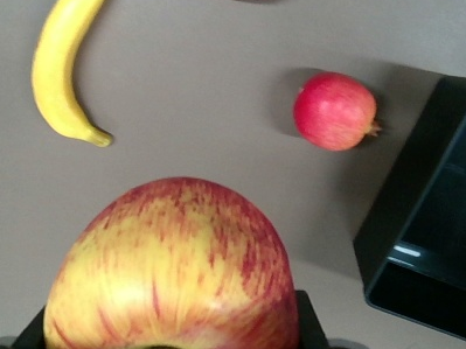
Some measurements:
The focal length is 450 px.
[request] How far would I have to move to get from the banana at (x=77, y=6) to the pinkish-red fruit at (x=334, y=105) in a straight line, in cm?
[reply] My estimate is 27.0 centimeters.
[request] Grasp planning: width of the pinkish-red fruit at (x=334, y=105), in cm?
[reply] Approximately 7.7 centimeters.
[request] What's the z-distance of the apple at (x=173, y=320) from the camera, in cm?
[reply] Around 10.5 centimeters.
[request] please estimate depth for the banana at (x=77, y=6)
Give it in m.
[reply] Around 0.450 meters.
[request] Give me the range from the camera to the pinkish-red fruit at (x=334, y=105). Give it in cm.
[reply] It's roughly 42.2 centimeters from the lens.
